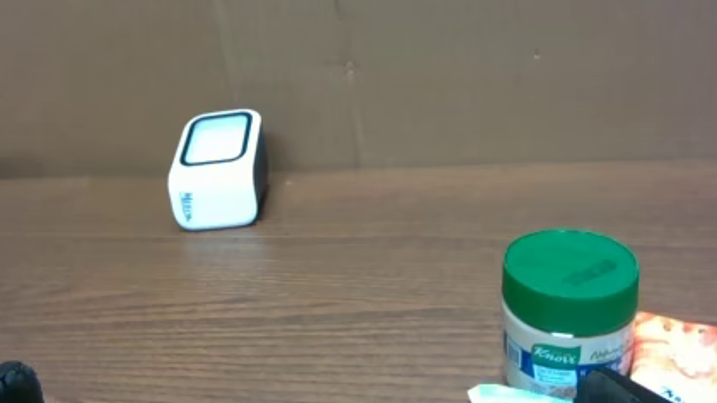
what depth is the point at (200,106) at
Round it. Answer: 67 cm
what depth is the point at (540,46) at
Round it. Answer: 55 cm
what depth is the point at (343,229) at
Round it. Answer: 53 cm
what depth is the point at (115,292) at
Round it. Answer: 48 cm
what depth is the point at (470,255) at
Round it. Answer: 47 cm
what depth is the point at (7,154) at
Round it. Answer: 80 cm
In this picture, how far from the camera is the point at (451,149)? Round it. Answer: 63 cm
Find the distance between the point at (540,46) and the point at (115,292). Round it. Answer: 46 cm
